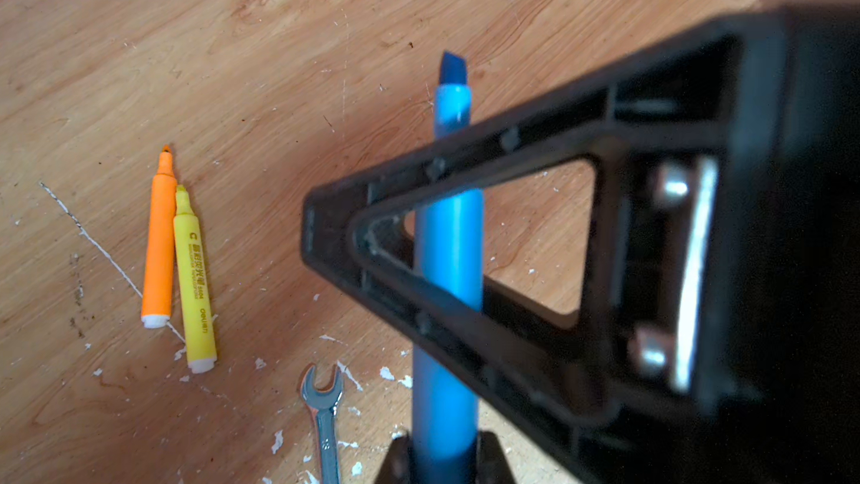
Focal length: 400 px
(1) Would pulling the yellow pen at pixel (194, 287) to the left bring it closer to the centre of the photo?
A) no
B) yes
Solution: A
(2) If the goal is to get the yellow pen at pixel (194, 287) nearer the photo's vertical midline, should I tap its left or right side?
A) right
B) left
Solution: B
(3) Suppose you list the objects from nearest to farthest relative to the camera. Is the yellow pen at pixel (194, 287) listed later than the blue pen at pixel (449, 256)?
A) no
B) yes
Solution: B
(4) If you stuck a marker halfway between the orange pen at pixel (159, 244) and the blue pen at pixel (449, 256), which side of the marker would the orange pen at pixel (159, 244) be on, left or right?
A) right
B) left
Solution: B
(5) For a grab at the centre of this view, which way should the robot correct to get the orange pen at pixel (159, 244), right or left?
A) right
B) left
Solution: B
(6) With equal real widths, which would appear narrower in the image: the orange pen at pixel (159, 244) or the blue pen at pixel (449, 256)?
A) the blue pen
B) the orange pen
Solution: B
